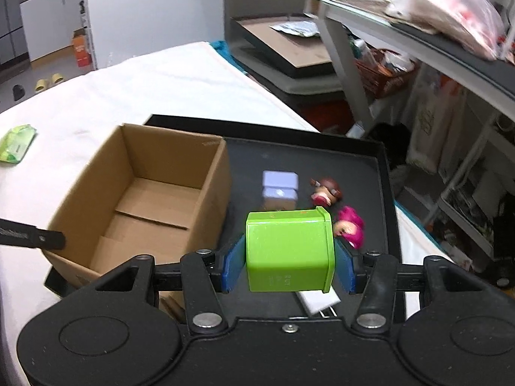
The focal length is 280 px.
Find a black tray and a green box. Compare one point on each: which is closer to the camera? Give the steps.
Black tray: pixel (357, 164), depth ~ 45.0 cm
Green box: pixel (289, 245), depth ~ 12.5 cm
Compare the depths: 12.5 < 45.0
Closer to the camera: green box
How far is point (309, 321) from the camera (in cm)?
5.7
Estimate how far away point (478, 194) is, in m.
0.65
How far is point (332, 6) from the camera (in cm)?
42.1
